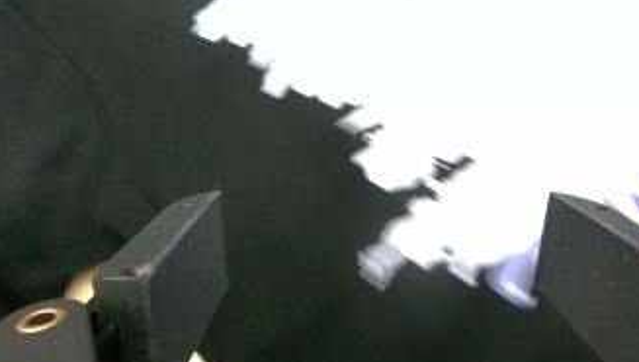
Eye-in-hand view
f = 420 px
<question>How far into the scene is the spot at pixel (499, 75), counting from the camera? Measure in inches. Return JSON.</question>
<answer>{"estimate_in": 7.2}</answer>
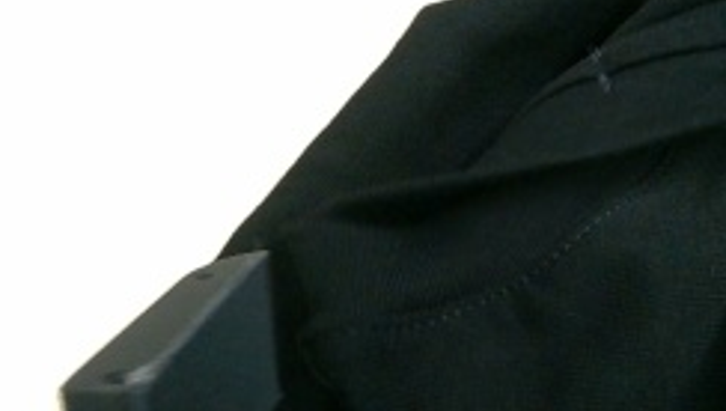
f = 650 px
<question>How far into the scene is the spot at pixel (504, 349), counting from the camera? Measure in inches. Return JSON.</question>
<answer>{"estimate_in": 3.8}</answer>
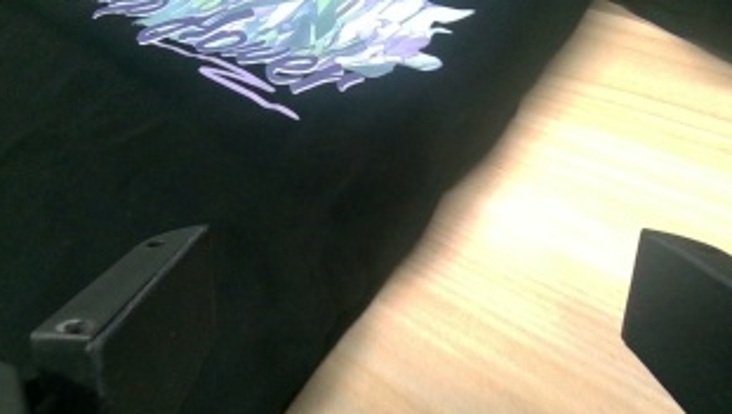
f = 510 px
<question>How far into the scene is the spot at pixel (255, 292), counting from the camera? Measure in inches. Return JSON.</question>
<answer>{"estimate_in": 6.2}</answer>
